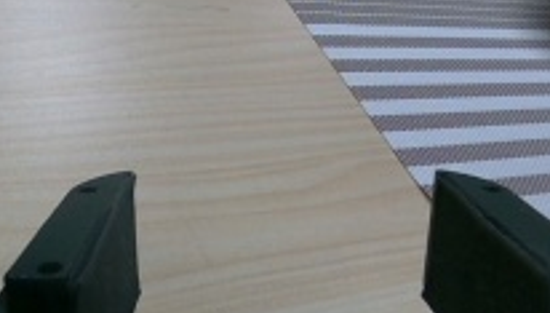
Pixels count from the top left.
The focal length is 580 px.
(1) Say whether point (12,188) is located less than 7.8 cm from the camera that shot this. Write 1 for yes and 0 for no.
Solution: 0
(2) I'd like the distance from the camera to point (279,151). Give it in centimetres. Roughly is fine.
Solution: Approximately 24 cm.
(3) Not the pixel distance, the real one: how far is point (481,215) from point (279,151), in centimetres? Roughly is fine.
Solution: roughly 15 cm
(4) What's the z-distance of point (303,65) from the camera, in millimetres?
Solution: Its depth is about 293 mm.
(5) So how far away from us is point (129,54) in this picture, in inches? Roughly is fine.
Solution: It's about 10 in away.
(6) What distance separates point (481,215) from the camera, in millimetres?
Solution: Close to 88 mm.
